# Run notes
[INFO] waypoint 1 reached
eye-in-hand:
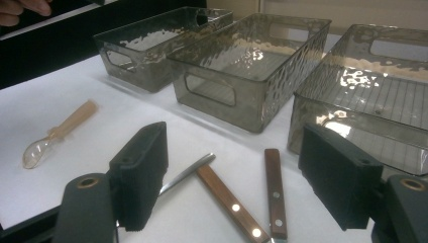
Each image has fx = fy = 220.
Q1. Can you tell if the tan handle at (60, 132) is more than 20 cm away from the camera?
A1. yes

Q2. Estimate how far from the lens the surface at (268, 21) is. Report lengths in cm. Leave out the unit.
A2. 45.3

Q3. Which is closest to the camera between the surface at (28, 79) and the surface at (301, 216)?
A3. surface at (301, 216)

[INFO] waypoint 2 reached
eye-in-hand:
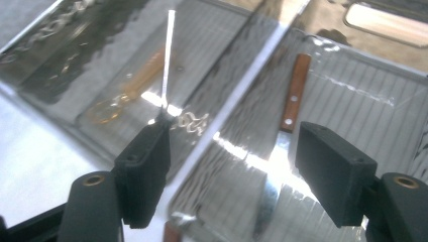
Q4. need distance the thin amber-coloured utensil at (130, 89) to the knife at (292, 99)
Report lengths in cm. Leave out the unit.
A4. 18.7

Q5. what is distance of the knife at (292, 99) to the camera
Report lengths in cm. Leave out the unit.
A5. 23.2

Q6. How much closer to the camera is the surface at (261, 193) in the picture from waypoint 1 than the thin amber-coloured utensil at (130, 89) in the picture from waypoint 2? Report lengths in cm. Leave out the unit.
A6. 4.8

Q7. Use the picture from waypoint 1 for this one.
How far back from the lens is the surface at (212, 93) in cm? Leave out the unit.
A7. 33.0

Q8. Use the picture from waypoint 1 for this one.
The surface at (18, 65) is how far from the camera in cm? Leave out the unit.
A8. 52.3

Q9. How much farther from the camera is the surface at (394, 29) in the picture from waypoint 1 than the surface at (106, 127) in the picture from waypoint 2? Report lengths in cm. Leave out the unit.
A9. 8.5

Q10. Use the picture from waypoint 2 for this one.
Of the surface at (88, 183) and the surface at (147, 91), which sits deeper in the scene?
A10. surface at (147, 91)

